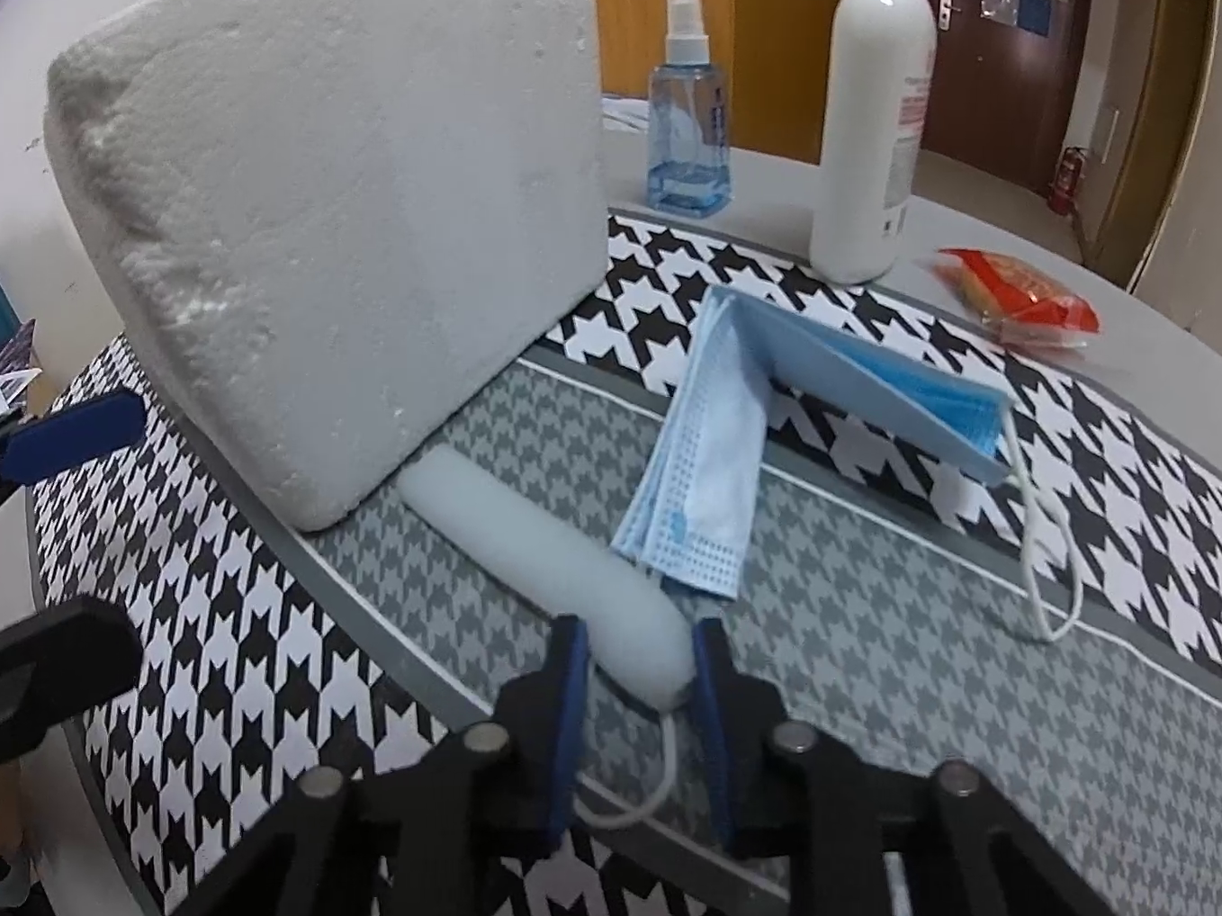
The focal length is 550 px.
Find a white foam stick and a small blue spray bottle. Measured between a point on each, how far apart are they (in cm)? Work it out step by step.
White foam stick: at (639, 635), depth ≈ 12.0 cm
Small blue spray bottle: at (689, 176), depth ≈ 26.5 cm
Gap in the image plane ≈ 20.5 cm
Depth gap = 26.5 − 12.0 = 14.5 cm
Distance = √(gap in the image plane² + depth gap²) = √(20.5² + 14.5²) = 25.1 cm
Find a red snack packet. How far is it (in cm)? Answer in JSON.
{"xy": [1024, 307], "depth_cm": 18.9}
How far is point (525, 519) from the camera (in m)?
0.14
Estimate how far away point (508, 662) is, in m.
0.13
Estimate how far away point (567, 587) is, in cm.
13.0
